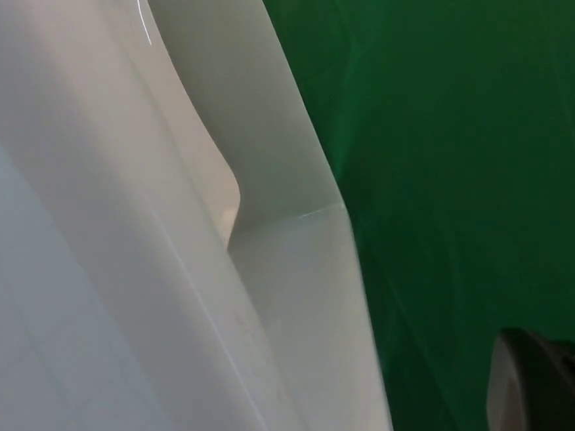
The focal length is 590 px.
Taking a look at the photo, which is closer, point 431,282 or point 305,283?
point 305,283

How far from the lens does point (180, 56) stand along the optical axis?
57.0cm

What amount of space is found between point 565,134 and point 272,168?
0.284m

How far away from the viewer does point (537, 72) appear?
1.782ft

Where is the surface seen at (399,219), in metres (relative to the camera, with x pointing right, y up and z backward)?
(0.127, -0.004, -0.664)

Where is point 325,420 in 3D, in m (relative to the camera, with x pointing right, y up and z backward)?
(0.022, -0.118, -0.341)

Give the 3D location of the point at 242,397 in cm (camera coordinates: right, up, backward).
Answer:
(-1.0, -4.1, -13.3)

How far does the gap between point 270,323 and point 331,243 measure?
11.5cm

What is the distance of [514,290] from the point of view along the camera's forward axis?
66.7cm

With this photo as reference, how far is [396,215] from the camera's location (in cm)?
66.2

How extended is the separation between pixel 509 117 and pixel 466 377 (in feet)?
1.165

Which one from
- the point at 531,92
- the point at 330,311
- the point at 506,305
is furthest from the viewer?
the point at 506,305

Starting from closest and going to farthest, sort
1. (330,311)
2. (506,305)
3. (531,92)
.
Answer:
(330,311), (531,92), (506,305)

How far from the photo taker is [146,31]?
52.3cm

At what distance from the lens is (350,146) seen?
2.068 feet

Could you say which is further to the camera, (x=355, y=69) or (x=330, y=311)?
(x=355, y=69)

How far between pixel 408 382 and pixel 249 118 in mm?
420

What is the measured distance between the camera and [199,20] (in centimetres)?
55.6

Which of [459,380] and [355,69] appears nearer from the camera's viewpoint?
[355,69]

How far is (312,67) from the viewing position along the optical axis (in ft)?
1.959

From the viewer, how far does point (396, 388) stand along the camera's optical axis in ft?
2.574

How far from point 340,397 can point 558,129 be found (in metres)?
0.354

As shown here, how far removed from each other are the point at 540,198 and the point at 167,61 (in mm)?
389
